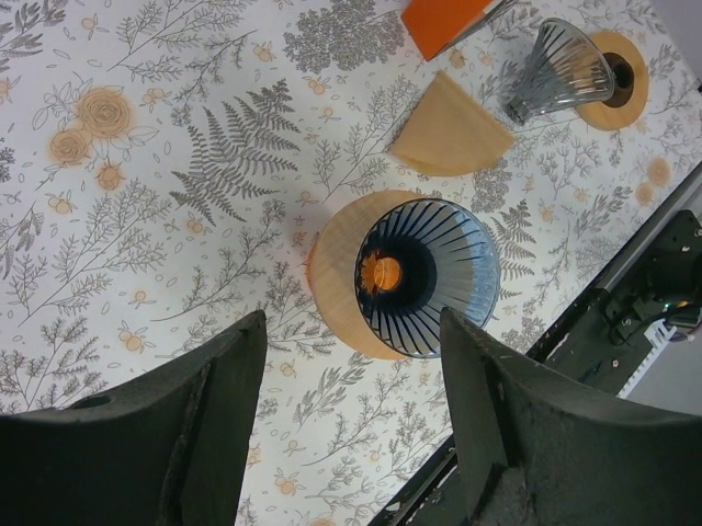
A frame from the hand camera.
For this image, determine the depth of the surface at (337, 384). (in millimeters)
436mm
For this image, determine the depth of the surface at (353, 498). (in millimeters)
441mm
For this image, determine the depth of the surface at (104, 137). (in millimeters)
372mm
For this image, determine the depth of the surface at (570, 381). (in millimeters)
87mm
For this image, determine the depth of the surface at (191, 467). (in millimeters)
81mm
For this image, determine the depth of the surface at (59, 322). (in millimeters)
362mm
